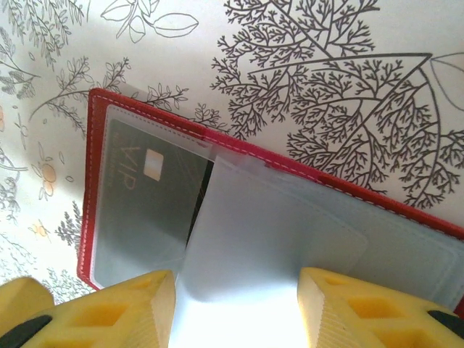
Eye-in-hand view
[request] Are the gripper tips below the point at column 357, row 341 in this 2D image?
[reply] no
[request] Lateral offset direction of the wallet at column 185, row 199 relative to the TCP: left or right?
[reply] left
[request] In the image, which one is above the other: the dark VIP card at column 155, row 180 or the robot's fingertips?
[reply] the dark VIP card at column 155, row 180
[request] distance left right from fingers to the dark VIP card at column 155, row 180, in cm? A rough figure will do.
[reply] 3 cm to the left
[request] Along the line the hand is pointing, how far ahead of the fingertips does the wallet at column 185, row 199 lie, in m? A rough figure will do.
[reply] 0.02 m
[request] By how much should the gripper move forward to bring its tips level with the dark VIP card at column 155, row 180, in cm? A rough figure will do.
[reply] 3 cm
